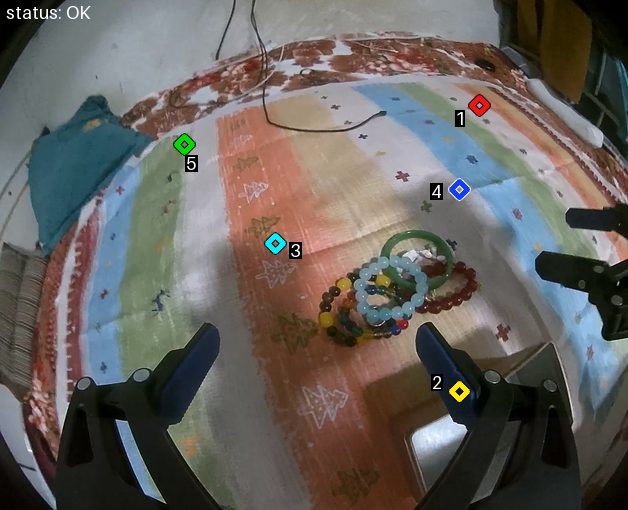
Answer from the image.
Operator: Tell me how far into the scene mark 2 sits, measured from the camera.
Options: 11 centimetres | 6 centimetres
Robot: 6 centimetres
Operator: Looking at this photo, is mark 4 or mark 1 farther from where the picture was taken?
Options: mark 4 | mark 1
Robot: mark 1
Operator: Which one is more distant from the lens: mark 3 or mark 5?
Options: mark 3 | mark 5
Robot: mark 5
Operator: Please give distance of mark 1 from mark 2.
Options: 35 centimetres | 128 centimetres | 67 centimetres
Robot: 67 centimetres
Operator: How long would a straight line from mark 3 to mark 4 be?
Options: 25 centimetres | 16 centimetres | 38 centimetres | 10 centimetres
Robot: 25 centimetres
